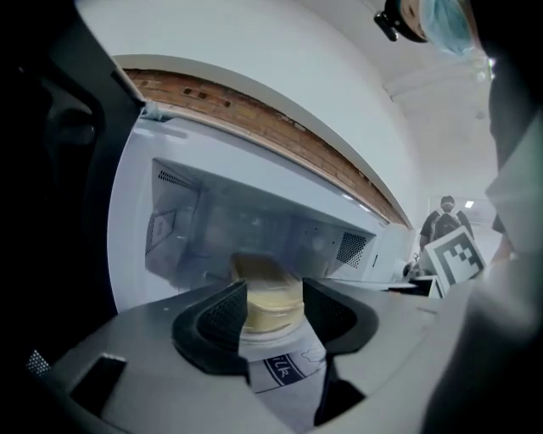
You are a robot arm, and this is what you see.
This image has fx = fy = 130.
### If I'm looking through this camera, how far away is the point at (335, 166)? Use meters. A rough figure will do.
around 0.73 meters

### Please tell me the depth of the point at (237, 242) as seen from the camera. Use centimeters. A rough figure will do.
around 36 centimeters

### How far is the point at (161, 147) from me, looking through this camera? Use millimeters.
around 59 millimeters

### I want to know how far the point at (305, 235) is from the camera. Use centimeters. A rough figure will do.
around 33 centimeters

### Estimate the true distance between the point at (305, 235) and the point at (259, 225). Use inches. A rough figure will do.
around 5 inches

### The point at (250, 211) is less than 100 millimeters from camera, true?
no

